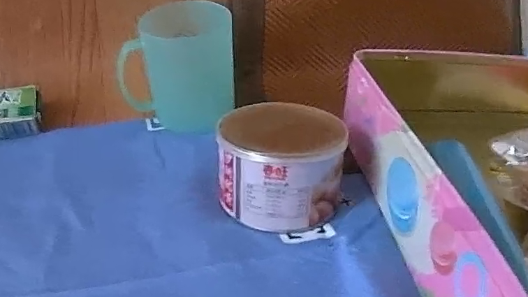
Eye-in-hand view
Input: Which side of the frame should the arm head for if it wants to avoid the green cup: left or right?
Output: Right
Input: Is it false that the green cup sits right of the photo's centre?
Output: Yes
